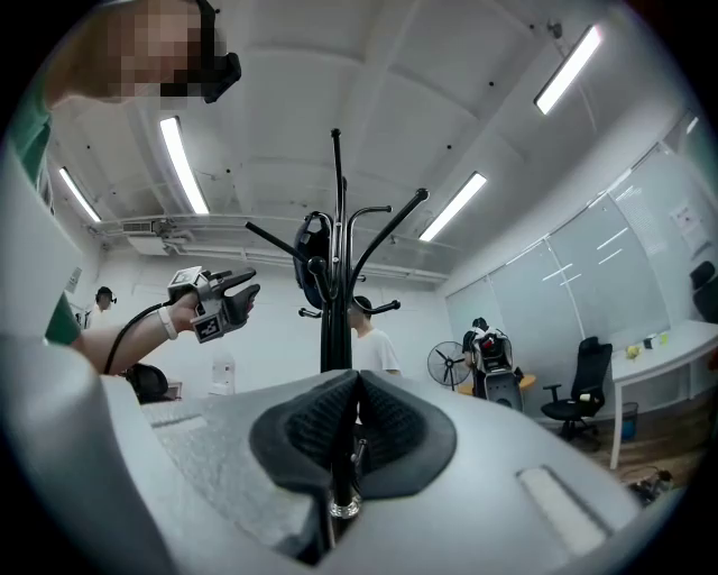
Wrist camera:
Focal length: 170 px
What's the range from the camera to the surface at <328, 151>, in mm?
around 2039 millimetres
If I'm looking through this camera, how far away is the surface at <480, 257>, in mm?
around 2708 millimetres
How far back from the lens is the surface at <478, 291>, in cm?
around 268.4 centimetres
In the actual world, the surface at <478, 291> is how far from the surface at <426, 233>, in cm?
around 148.2 centimetres
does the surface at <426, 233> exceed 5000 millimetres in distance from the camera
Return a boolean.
false
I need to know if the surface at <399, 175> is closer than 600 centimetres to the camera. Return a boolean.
true
